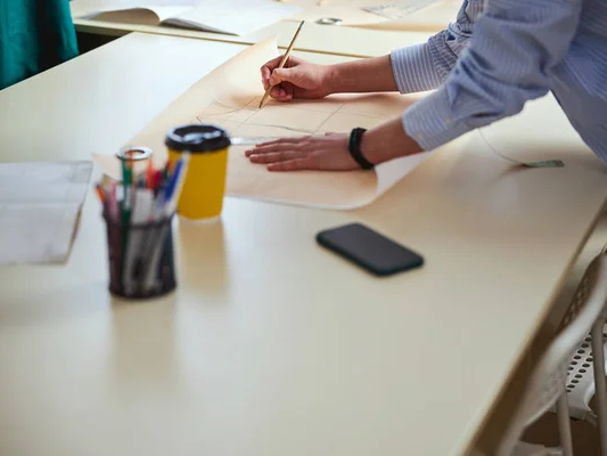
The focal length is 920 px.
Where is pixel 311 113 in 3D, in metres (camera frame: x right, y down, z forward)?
(0.01, -0.19, 1.52)

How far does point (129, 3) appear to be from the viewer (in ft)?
7.18

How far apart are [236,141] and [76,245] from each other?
0.37 m

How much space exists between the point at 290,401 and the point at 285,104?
0.84m

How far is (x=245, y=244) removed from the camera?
1.10 metres

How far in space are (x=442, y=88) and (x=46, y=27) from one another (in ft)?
3.74

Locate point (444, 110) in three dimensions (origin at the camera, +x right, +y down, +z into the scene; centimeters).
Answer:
(18, -15, 120)

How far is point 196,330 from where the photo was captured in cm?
92

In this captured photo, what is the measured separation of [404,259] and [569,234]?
9.2 inches

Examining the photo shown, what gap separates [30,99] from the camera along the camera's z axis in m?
1.62

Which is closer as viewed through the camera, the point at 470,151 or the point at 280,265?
the point at 280,265

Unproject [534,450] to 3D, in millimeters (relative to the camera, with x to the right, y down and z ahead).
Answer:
(282, 271, 1116)

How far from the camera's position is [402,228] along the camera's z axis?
114cm

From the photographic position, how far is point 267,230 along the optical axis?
1.14m

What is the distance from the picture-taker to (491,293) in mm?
997

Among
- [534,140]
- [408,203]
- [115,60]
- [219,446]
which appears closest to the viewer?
[219,446]

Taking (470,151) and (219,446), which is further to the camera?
(470,151)

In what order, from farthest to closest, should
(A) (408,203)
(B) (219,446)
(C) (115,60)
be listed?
(C) (115,60)
(A) (408,203)
(B) (219,446)

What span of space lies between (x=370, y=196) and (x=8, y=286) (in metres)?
0.47

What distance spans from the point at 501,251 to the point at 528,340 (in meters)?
0.18

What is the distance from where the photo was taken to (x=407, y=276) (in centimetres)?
103

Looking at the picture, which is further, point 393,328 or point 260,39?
point 260,39

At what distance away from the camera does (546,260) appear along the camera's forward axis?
3.52 feet
